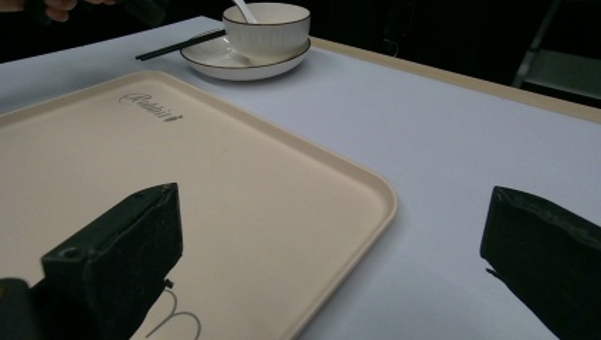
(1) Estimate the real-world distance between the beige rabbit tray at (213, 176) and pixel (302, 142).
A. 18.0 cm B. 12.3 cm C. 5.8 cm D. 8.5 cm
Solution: D. 8.5 cm
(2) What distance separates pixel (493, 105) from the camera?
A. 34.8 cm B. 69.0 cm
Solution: A. 34.8 cm
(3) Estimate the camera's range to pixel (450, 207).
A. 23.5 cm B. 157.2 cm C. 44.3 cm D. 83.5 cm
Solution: A. 23.5 cm
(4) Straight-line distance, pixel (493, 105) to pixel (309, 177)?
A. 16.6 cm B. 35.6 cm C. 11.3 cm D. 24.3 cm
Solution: D. 24.3 cm
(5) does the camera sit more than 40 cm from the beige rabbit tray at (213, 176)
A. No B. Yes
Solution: A. No
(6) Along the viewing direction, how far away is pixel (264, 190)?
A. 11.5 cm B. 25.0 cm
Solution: B. 25.0 cm
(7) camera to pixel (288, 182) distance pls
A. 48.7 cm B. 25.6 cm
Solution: B. 25.6 cm
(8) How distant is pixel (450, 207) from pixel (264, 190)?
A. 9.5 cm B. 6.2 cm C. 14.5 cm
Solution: C. 14.5 cm
